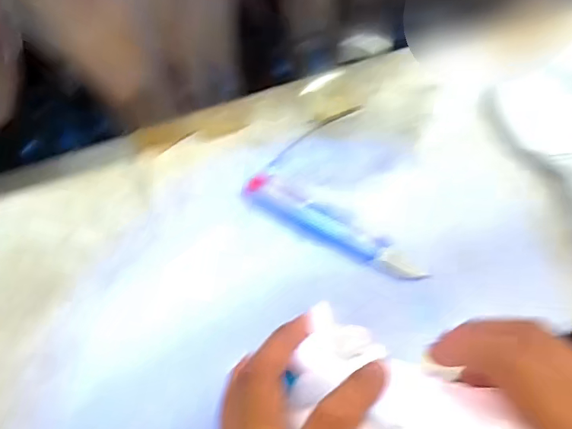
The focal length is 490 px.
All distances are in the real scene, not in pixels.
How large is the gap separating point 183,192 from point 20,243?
0.489 ft

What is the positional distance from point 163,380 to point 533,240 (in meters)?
0.326

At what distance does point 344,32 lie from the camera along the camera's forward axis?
0.508m

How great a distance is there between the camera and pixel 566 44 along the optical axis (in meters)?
0.490

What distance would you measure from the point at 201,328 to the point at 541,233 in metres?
0.296

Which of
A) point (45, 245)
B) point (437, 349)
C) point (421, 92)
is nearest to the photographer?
point (437, 349)

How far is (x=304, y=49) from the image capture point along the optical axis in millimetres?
514

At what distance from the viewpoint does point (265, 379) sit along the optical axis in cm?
28.0

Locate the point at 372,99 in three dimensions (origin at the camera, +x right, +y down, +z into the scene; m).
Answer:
(0.081, -0.109, 0.476)

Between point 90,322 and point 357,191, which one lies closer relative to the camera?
point 90,322

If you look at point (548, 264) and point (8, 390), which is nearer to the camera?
point (8, 390)

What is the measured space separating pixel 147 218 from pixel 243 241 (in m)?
0.087

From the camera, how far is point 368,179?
1.454 feet

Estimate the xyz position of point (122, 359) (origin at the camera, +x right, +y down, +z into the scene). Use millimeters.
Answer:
(-132, 116, 388)

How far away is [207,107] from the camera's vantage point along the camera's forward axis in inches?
18.47

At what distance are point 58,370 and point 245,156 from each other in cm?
23.7

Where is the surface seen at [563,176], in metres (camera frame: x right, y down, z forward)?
(0.234, -0.032, 0.437)

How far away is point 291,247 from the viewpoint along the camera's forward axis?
412mm

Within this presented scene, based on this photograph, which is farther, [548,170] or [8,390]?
[548,170]

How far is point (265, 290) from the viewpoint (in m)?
0.406

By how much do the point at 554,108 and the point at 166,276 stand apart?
377 mm

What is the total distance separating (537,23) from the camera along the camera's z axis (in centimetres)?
49.5

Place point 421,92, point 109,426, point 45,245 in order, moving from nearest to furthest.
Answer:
point 109,426
point 45,245
point 421,92
